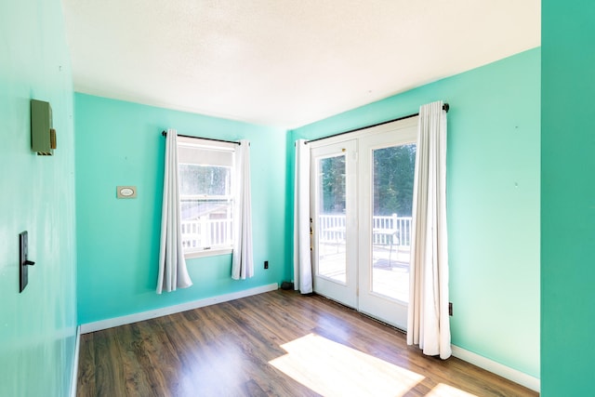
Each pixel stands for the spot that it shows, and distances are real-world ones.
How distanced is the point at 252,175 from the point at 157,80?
1.72 meters

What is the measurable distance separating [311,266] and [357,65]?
2.74m

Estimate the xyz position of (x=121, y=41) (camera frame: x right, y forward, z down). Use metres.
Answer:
(-1.22, 1.89, -1.09)

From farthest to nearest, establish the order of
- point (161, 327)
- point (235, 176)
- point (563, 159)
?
point (235, 176), point (161, 327), point (563, 159)

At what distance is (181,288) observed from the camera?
3332mm

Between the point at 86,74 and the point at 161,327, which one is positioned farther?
the point at 161,327

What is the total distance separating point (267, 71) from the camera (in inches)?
91.9

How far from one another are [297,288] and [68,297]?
2.80 m

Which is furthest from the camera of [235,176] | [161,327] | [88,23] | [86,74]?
[235,176]

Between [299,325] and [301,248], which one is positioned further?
[301,248]

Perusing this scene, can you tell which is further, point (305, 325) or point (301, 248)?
point (301, 248)

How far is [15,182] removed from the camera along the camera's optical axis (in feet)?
2.03

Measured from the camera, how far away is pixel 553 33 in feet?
2.43

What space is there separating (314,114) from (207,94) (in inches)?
54.1

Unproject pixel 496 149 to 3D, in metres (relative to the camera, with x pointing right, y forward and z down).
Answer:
(1.56, 2.14, -0.39)

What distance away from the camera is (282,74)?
2.41m

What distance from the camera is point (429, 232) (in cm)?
237

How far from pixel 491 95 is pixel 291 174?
2703 mm

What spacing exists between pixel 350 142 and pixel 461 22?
5.76 ft

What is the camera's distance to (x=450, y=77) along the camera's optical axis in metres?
2.40

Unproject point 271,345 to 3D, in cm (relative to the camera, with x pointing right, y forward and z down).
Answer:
(-25, 257, 138)

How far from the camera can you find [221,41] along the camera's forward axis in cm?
189

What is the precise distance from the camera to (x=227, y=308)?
343 centimetres
